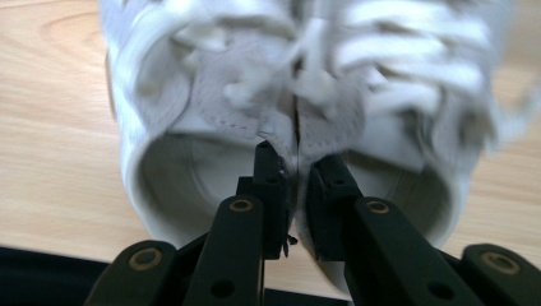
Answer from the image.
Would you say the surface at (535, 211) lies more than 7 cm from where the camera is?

Yes.

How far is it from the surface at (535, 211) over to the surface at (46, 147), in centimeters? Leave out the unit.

28.0

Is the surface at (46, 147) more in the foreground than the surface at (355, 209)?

No.

